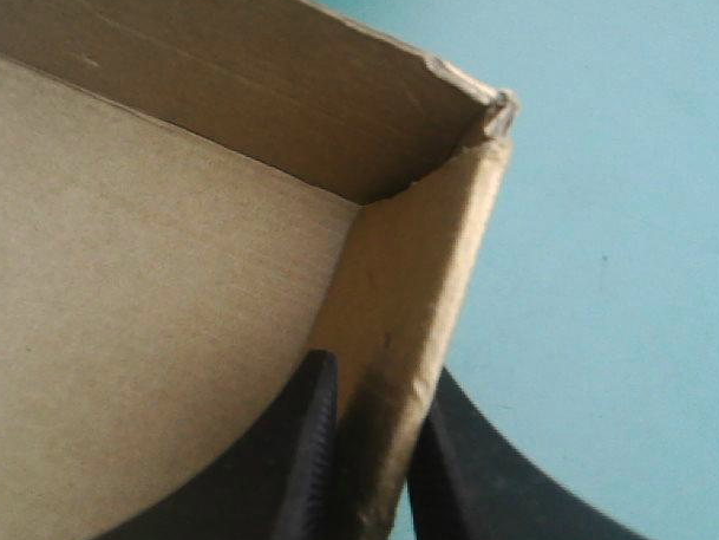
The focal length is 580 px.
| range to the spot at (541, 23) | 223 millimetres |
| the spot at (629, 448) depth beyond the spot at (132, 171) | 28 millimetres |
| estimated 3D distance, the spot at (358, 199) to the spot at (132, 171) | 69 millimetres |
